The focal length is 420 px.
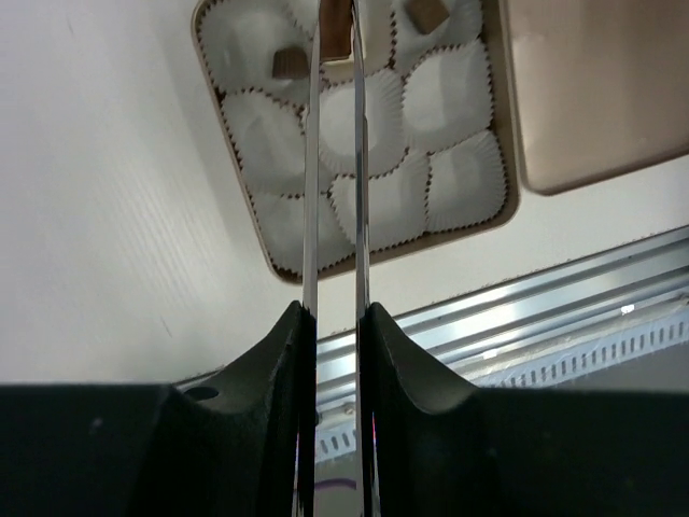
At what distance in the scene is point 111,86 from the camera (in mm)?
283

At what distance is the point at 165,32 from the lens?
0.278 meters

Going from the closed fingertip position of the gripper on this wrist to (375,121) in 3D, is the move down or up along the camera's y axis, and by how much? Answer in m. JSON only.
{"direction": "up", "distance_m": 0.114}

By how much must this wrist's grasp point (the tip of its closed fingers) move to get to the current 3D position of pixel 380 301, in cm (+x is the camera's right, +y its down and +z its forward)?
(3.4, 1.7, 22.1)

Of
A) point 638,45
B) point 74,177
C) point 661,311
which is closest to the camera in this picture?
point 74,177

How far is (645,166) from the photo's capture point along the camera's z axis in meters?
0.363

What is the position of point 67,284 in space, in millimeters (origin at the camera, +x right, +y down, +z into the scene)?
(-215, 18, 323)

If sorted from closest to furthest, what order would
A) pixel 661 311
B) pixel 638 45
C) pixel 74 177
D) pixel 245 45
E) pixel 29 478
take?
pixel 29 478
pixel 245 45
pixel 74 177
pixel 638 45
pixel 661 311

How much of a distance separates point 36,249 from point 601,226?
1.536 ft

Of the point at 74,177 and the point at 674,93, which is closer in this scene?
the point at 74,177

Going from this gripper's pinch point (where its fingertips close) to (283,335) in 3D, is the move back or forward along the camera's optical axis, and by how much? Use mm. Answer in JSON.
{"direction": "back", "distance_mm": 39}

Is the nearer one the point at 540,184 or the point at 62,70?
the point at 62,70

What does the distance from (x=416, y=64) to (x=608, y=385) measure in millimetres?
386

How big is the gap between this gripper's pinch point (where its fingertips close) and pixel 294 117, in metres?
0.181

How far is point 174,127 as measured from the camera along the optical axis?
29.8cm

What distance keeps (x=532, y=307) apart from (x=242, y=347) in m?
0.269

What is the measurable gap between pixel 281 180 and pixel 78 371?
0.237 metres

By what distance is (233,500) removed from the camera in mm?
59

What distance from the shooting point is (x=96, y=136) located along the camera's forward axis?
292 millimetres

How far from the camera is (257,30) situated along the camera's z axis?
0.891 feet

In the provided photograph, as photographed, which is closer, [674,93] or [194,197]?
[194,197]

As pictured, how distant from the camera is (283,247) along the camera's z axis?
0.311 m

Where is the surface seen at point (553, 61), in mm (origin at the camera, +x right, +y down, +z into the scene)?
(162, -154, 325)

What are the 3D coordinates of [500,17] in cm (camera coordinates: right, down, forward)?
(9.8, -15.4, 26.5)

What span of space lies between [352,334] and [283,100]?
0.667ft

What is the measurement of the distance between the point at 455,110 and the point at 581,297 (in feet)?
0.735

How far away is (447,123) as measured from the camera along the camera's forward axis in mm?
320
